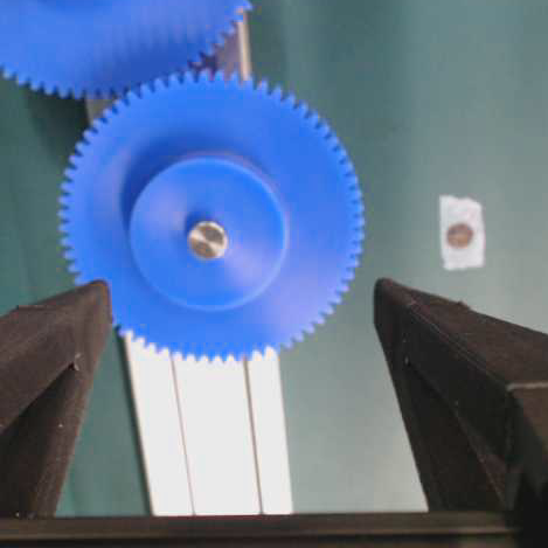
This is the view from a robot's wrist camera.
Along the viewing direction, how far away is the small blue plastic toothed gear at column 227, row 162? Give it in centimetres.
23.1 centimetres.
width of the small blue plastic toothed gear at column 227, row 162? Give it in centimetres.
10.0 centimetres.
